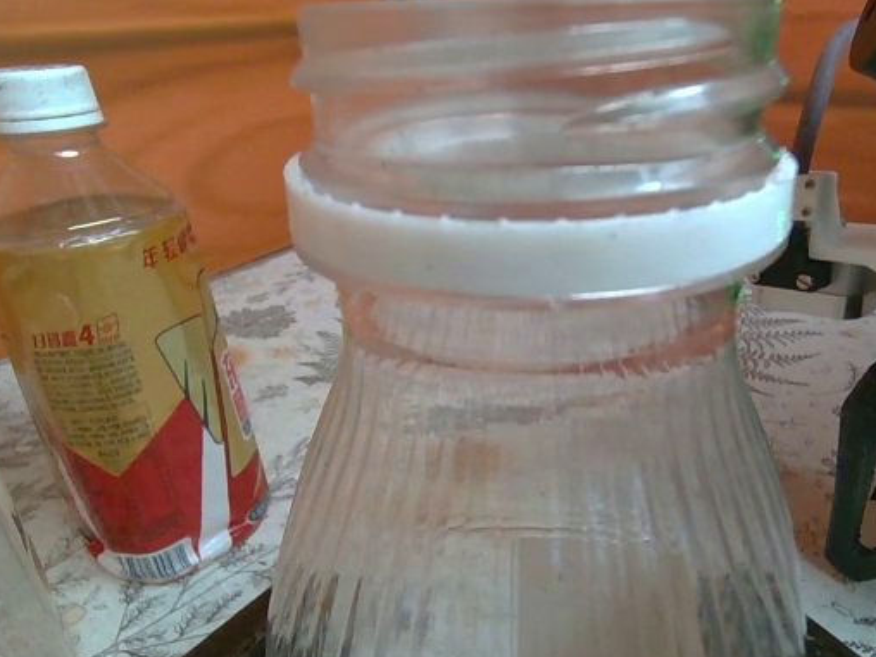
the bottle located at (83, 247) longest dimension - 18 cm
